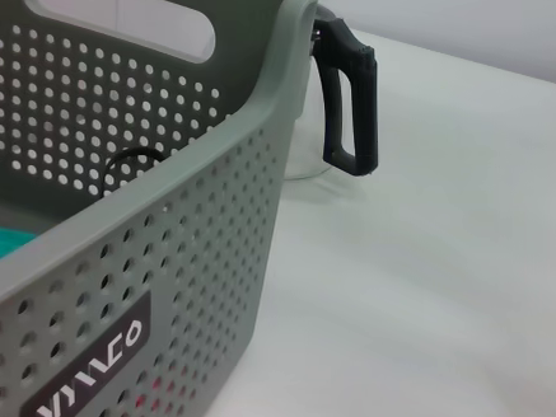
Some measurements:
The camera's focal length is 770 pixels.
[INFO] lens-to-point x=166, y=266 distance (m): 0.256
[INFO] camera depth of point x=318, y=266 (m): 0.488
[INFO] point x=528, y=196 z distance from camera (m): 0.615
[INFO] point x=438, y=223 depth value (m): 0.558
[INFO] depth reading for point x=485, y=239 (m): 0.545
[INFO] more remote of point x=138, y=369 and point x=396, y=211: point x=396, y=211
